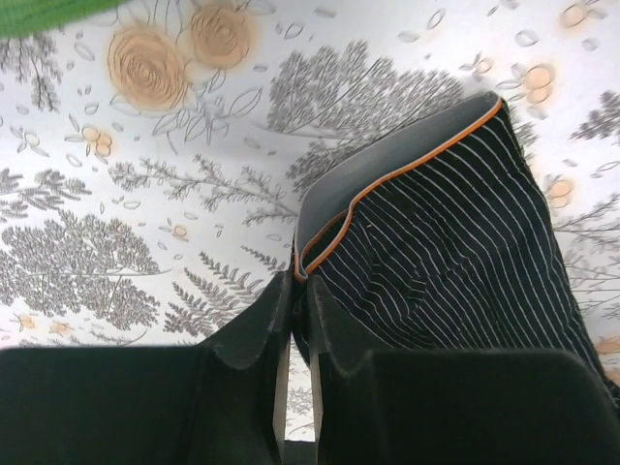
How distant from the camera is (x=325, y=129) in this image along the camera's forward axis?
18.8cm

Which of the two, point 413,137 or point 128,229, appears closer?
point 413,137

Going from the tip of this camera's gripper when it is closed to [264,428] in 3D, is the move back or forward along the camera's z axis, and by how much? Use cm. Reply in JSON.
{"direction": "back", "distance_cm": 7.6}

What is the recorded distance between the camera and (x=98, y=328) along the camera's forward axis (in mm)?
301

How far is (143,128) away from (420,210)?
0.488 ft

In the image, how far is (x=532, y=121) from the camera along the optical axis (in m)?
0.17

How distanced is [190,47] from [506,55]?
140 mm

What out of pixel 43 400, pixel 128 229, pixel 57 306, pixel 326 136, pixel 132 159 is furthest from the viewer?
pixel 57 306

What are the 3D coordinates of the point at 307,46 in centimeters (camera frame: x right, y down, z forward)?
(0.2, -8.4, 16.7)

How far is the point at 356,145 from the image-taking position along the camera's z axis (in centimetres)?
19.1

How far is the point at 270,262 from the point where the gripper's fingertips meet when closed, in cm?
9.3

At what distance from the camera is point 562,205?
196mm

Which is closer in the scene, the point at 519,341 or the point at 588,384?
the point at 588,384

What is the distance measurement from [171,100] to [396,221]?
0.13 metres

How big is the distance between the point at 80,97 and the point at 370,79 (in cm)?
14.6

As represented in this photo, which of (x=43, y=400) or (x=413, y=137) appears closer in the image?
(x=43, y=400)

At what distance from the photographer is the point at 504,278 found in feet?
0.68

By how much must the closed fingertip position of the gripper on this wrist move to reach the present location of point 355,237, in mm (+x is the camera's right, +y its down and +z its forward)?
(26, -17, 28)

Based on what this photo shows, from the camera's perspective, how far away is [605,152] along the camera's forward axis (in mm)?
179

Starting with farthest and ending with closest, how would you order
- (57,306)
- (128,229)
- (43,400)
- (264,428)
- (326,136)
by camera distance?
(57,306)
(128,229)
(326,136)
(264,428)
(43,400)

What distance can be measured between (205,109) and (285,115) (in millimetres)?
40

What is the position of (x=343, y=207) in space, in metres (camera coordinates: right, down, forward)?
(0.019, -0.013, 0.176)

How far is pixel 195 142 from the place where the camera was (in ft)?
0.66

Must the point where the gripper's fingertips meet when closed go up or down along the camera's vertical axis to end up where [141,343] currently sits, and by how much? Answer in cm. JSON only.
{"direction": "down", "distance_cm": 7.0}

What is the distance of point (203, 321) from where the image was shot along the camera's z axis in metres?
0.28

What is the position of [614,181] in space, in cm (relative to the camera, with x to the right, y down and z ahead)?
(15.5, -2.7, 18.6)
